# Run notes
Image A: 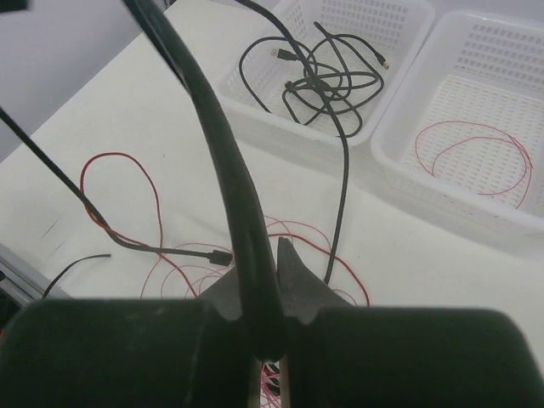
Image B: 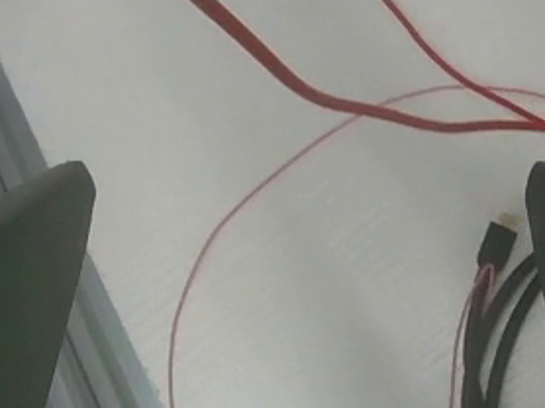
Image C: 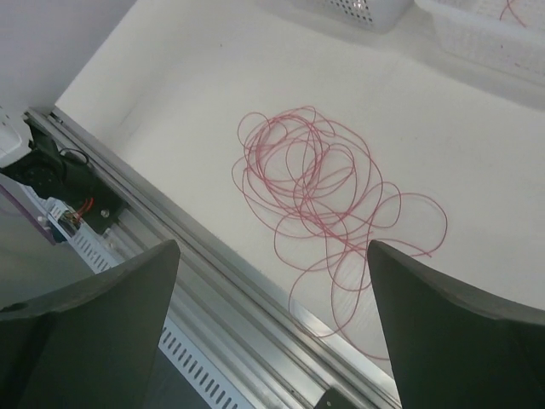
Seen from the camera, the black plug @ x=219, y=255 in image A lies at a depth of 19.6 inches.
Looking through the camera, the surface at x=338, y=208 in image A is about 20.3 inches away.
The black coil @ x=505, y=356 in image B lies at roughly 12.3 inches from the camera.
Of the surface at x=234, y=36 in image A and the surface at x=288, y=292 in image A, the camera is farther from the surface at x=234, y=36 in image A.
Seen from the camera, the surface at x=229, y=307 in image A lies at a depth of 2.9 inches.
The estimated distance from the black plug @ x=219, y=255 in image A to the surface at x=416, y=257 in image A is 11.2 inches.
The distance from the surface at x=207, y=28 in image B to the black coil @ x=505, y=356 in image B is 8.8 inches.
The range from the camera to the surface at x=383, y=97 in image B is 14.3 inches.
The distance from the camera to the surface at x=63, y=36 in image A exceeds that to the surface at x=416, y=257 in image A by 9.3 inches.
